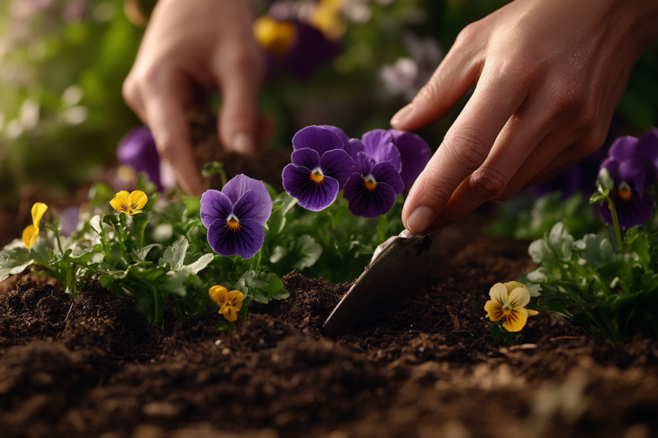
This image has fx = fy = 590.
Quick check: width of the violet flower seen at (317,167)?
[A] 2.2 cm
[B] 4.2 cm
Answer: [B] 4.2 cm
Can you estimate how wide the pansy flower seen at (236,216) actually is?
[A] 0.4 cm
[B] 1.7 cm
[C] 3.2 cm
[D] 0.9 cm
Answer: [C] 3.2 cm
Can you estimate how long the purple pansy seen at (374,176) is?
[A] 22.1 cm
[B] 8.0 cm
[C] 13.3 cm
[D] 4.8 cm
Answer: [D] 4.8 cm
